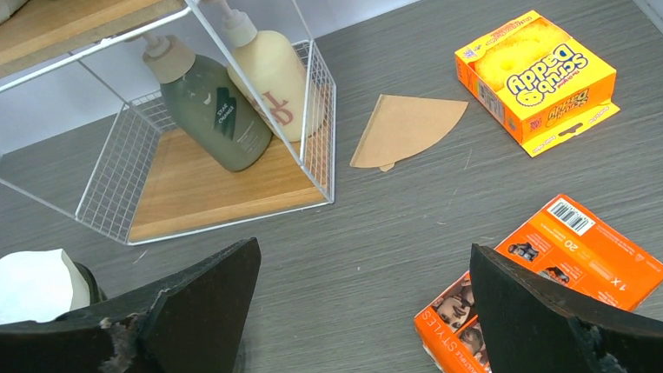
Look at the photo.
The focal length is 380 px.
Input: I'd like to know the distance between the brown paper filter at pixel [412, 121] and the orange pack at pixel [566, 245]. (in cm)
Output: about 23.1 centimetres
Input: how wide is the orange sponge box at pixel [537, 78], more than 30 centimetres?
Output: nope
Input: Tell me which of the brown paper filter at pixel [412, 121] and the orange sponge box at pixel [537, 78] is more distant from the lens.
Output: the brown paper filter
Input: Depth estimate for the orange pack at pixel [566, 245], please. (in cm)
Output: about 31.1 centimetres
